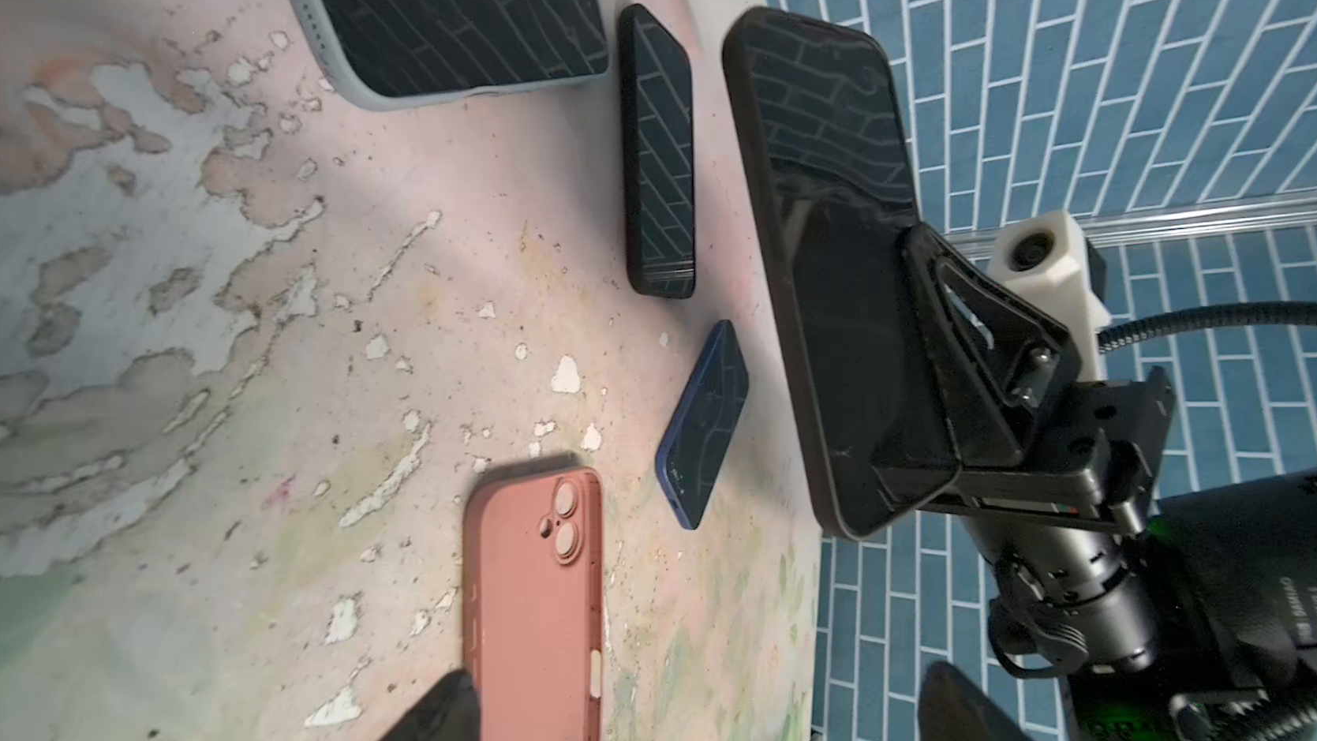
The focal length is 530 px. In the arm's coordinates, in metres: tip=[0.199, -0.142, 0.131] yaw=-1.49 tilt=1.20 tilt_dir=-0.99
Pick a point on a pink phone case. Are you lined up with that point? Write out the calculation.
Pink phone case: at (529, 543)
Where the gripper would land if lowered vertically: (277, 587)
Offset right in the picture ≈ 0.093 m
Offset up in the picture ≈ -0.014 m (measured in the arm's xy plane; from this camera angle, the point appears above the landing spot)
Picture right, in the arm's axes = (cos(yaw), sin(yaw)) = (cos(-1.49), sin(-1.49)) = (0.081, -0.997)
Picture up, in the arm's axes = (-sin(yaw), cos(yaw)) = (0.997, 0.081)
Move = offset right · picture right + offset up · picture up = 0.093 · (0.081, -0.997) + (-0.014) · (0.997, 0.081) = (-0.006, -0.094) m
New position = tip + move = (0.199, -0.142) + (-0.006, -0.094) = (0.193, -0.236) m
Distance to move = √((-0.006)² + (-0.094)²) = 0.094 m
Lined up (within 0.02 m)? 0.094 ≥ 0.02, so no
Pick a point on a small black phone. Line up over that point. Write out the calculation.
Small black phone: at (656, 63)
Where the gripper would land if lowered vertically: (277, 587)
Offset right in the picture ≈ 0.185 m
Offset up in the picture ≈ 0.222 m
Picture right, in the arm's axes = (cos(yaw), sin(yaw)) = (cos(-1.49), sin(-1.49)) = (0.081, -0.997)
Picture up, in the arm's axes = (-sin(yaw), cos(yaw)) = (0.997, 0.081)
Move = offset right · picture right + offset up · picture up = 0.185 · (0.081, -0.997) + 0.222 · (0.997, 0.081) = (0.236, -0.166) m
New position = tip + move = (0.199, -0.142) + (0.236, -0.166) = (0.435, -0.308) m
Distance to move = √(0.236² + (-0.166)²) = 0.289 m
Lined up before the move (within 0.02 m)? 0.289 ≥ 0.02, so no
